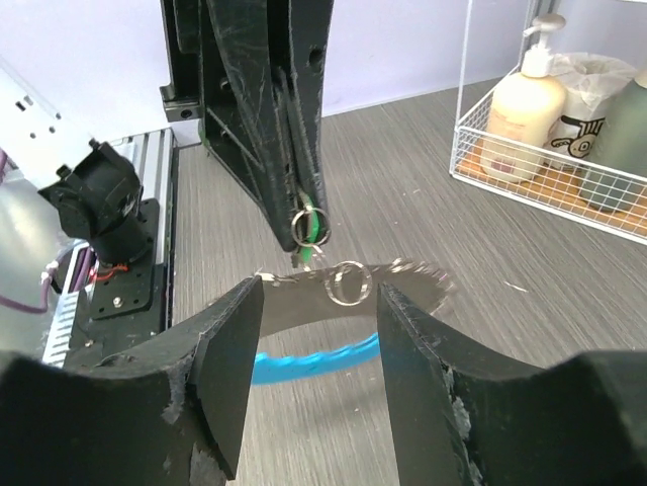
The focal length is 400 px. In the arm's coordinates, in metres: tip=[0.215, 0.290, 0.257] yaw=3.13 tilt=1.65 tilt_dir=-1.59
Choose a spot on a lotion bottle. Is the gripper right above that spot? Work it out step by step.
Lotion bottle: at (529, 100)
Spot straight below the gripper: (349, 472)
Error right in the picture ≈ 0.218 m
Error up in the picture ≈ 0.327 m
Picture right, in the arm's axes = (cos(yaw), sin(yaw)) = (cos(3.13), sin(3.13)) = (-1.000, 0.012)
Picture up, in the arm's axes = (-sin(yaw), cos(yaw)) = (-0.012, -1.000)
Move = error right × picture right + error up × picture up = 0.218 × (-1.000, 0.012) + 0.327 × (-0.012, -1.000) = (-0.222, -0.324) m
Target = tip + move = (0.215, 0.290) + (-0.222, -0.324) = (-0.007, -0.034) m
Distance to move = √((-0.222)² + (-0.324)²) = 0.393 m
Lined up (within 0.02 m)? 0.393 ≥ 0.02, so no
